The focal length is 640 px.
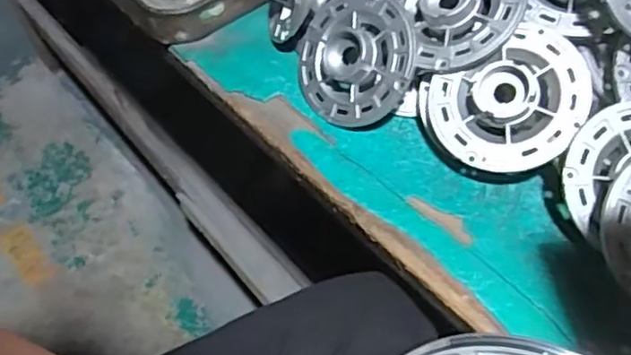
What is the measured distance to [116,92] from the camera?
4.028 ft

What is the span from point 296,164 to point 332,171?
0.035m

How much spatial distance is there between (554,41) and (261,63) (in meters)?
0.252

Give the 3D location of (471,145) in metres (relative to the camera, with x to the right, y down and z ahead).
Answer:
(0.113, -0.024, 0.476)

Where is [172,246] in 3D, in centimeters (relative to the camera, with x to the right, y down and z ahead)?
(-28.8, 13.5, 128.9)

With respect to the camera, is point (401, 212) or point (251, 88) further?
point (251, 88)

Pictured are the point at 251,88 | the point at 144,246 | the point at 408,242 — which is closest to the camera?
the point at 408,242

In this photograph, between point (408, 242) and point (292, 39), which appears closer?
point (408, 242)

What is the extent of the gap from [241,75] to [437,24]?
0.600 ft

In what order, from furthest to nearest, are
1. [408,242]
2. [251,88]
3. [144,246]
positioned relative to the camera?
1. [144,246]
2. [251,88]
3. [408,242]

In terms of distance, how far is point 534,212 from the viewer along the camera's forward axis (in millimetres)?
477

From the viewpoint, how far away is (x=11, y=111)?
5.131 feet

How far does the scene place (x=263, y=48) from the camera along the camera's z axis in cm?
60.6

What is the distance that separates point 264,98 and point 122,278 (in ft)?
2.732

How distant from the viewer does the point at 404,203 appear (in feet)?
1.603

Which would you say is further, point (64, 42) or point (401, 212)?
point (64, 42)

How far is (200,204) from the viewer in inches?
41.80

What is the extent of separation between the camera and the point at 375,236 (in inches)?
18.87

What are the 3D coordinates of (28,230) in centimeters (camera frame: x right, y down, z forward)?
(-60.9, 11.1, 134.9)

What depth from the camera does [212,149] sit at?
1.586 meters

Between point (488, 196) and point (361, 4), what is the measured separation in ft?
0.600

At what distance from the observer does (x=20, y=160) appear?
1.451 meters

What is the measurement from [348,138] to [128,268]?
0.879 metres
